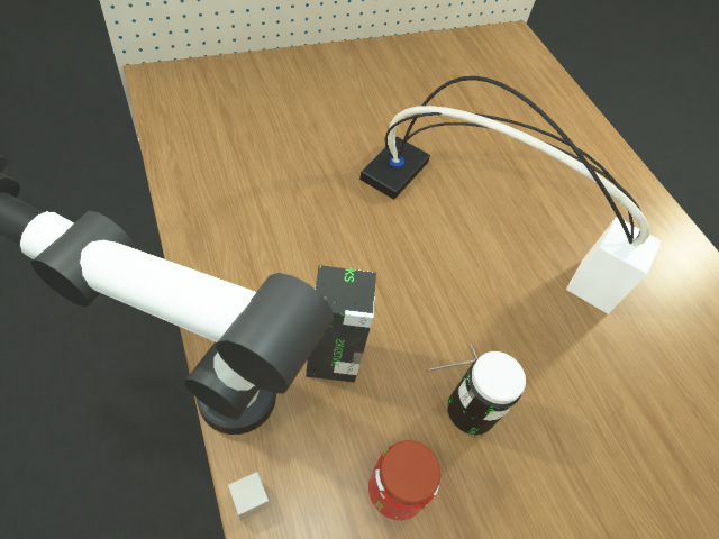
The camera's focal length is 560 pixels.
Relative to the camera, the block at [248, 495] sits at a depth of 69.6 centimetres.
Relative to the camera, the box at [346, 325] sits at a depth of 69.3 centimetres.
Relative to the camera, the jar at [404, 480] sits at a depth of 67.3 centimetres.
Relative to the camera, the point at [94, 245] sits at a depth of 67.6 centimetres.
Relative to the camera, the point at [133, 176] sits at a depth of 184.2 centimetres.
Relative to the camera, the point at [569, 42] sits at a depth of 260.4 centimetres.
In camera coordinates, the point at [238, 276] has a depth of 91.7 centimetres.
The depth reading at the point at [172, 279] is 60.9 centimetres.
